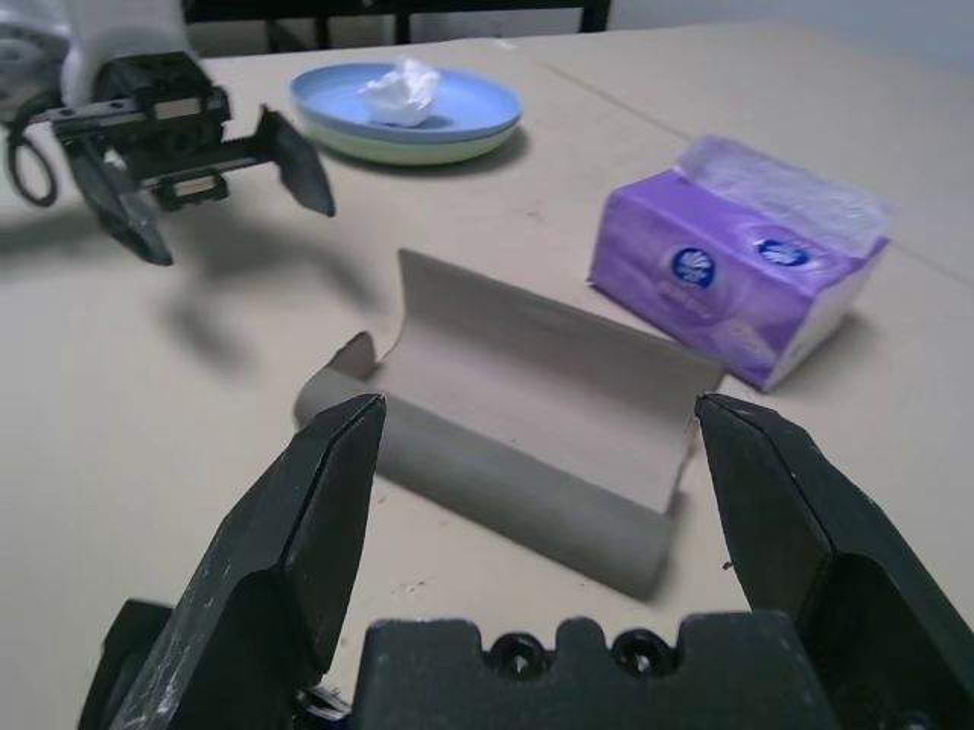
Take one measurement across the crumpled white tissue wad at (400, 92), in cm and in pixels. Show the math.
Physical size: about 5.4 cm
Opposite edges: (367, 84), (432, 100)
Apparent size = sqrt((432 - 367)^2 + (100 - 84)^2) = 67 px
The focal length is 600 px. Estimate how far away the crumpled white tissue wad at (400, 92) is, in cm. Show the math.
Depth = focal length * physical size / apparent size = 600 * 5.4 / 67 = 48.4 cm
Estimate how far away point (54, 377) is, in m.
0.269
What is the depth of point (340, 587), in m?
0.096
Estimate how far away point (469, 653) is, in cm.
6.1
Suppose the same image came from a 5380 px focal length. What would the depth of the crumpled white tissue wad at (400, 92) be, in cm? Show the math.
Depth = focal length * physical size / apparent size = 5380 * 5.4 / 67 = 433.6 cm
